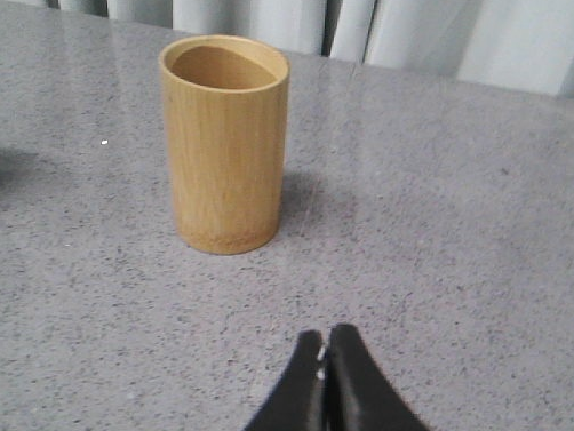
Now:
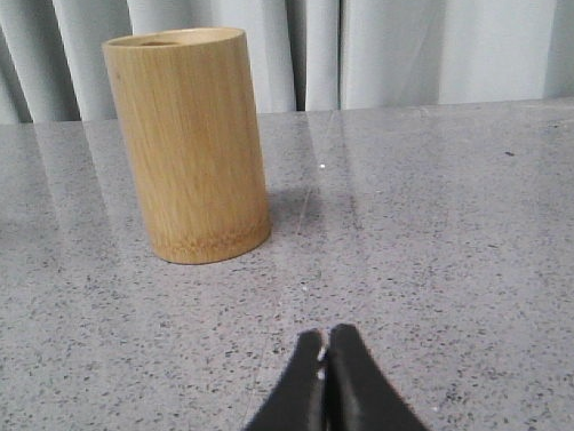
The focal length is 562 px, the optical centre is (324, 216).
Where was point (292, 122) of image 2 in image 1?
[314, 73]
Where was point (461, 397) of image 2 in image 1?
out of view
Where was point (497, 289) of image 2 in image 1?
[452, 340]
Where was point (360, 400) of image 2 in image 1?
on the gripper
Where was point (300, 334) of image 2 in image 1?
[288, 356]
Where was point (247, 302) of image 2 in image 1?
[250, 308]
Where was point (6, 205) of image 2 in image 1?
[41, 132]
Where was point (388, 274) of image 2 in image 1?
[368, 302]
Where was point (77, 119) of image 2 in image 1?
[104, 13]
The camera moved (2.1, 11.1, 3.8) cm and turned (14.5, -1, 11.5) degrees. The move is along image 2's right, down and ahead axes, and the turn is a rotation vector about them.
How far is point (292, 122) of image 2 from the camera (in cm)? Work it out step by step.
Same point in image 1: (314, 73)
Lens distortion: small
With the camera's turn undone = (314, 73) rotated by (-14.5, 1, -11.5) degrees = (311, 221)
Parallax in y = 221 - 122 = 99 px
Pixels from centre = 221 - 216 = 5 px
Depth = (focal length × move down - pixels from centre × move ahead) / parallax = (562 × 11.1 - 5 × 3.8) / 99 = (6238.2 - 19) / 99 = 6219.2 / 99 = 62.8 cm
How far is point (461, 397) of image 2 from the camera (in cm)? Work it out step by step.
Same point in image 1: out of view, so can't triangulate
Depth ≈ 22.8 cm
